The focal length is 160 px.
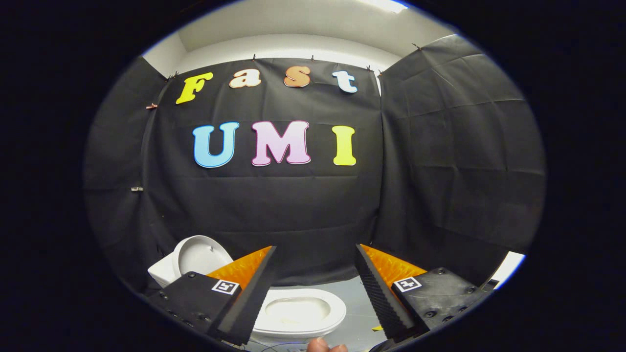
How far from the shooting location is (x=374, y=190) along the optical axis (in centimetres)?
107.8

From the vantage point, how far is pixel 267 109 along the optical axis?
0.895m

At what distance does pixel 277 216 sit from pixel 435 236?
3.099 feet

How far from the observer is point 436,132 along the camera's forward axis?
2.222 feet

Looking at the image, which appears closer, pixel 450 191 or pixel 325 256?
pixel 450 191

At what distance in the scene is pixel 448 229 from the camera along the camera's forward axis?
602 millimetres

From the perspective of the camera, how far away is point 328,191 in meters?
0.985

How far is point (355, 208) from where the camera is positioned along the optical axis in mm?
1044

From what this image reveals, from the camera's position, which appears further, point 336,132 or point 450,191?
point 336,132

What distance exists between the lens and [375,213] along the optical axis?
3.601 ft

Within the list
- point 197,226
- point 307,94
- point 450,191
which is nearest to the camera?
point 450,191

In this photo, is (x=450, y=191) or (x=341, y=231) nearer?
(x=450, y=191)

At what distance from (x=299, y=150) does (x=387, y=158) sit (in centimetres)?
60.6

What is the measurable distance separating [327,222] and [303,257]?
0.330 metres

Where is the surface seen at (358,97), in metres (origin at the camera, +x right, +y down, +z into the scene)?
(0.315, -0.747, 1.035)

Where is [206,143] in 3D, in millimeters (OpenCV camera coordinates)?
(-694, -284, 795)

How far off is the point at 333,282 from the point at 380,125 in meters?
1.450

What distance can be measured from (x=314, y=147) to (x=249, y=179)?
17.60 inches

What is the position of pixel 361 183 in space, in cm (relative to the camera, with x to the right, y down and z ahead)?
(29.6, 0.7, 104.6)

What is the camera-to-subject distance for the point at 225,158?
831 mm

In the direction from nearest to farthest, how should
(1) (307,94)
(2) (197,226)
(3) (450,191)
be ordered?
(3) (450,191) < (2) (197,226) < (1) (307,94)

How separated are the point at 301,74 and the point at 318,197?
1.049 metres

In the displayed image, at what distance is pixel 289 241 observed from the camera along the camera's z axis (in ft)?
3.056
